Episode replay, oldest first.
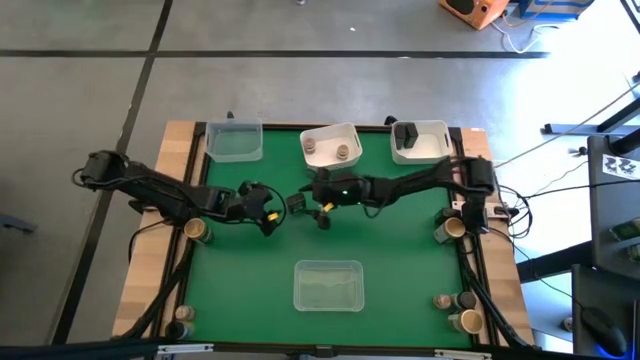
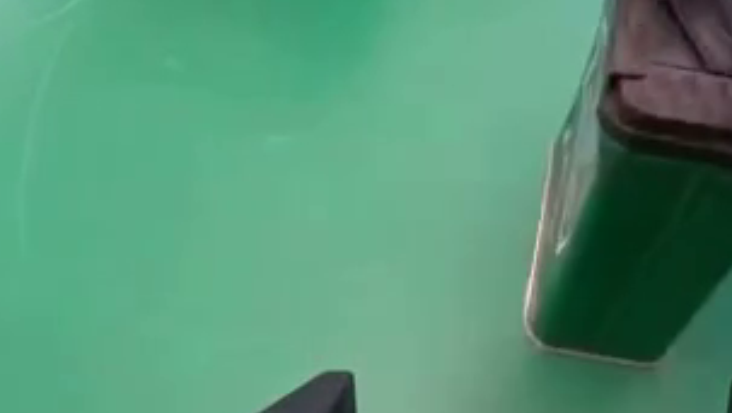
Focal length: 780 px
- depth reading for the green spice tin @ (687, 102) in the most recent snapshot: 10 centimetres
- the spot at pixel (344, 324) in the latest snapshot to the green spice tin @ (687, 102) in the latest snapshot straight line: 10 centimetres
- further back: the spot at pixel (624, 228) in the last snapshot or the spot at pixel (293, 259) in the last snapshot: the spot at pixel (293, 259) in the last snapshot
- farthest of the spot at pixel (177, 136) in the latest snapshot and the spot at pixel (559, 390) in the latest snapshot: the spot at pixel (177, 136) in the latest snapshot
